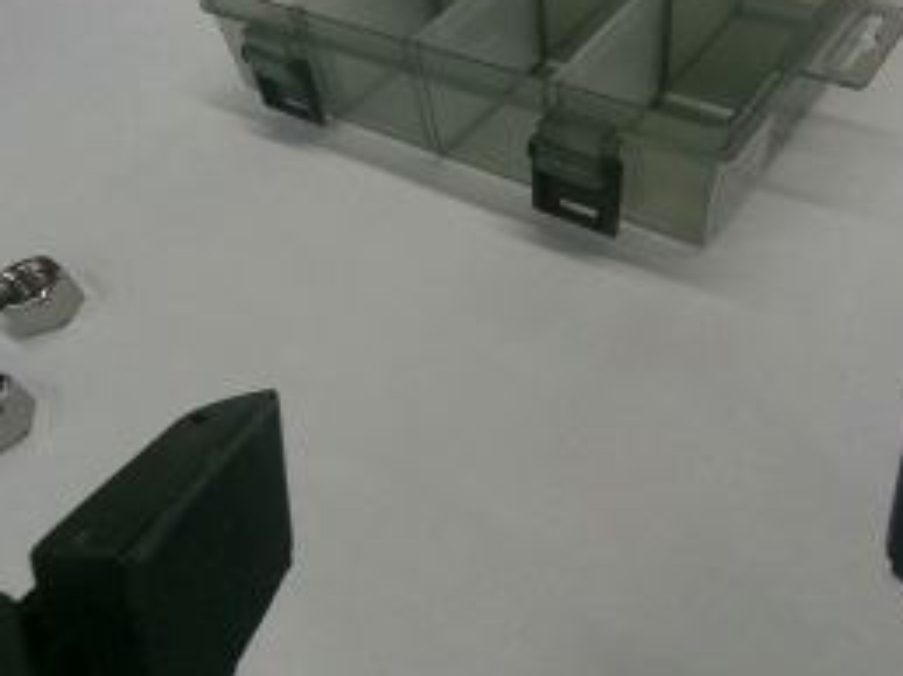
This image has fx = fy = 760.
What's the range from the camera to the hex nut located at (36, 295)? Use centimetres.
21.8 cm
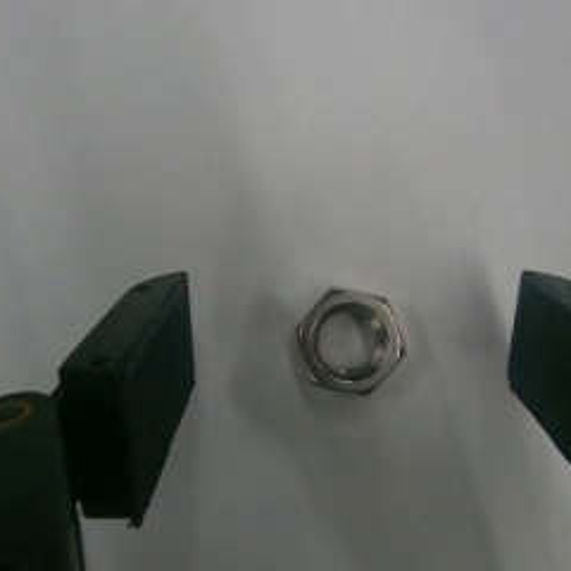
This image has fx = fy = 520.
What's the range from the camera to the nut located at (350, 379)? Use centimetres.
10.6 cm
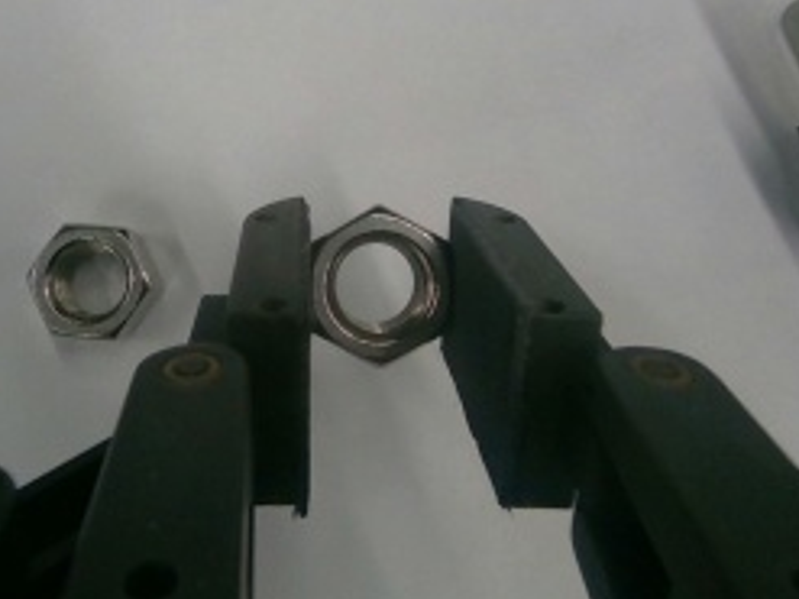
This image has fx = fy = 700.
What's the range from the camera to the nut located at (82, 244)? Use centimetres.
13.0 cm
